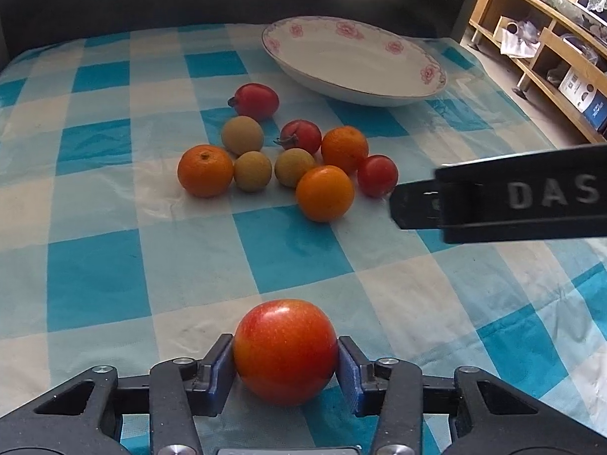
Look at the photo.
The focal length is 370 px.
Input: For this photo, is the large red apple located at column 286, row 352 or the worktop located at column 41, row 242 closer to the camera?
Options: the worktop | the large red apple
Output: the large red apple
Input: In the real world, how wide is the large red apple located at column 286, row 352?
Options: 12.4 centimetres | 3.8 centimetres | 6.9 centimetres
Output: 3.8 centimetres
Input: From the worktop located at column 41, row 242, how far is the large red apple located at column 286, row 352?
Options: 23.0 centimetres | 15.9 centimetres
Output: 15.9 centimetres
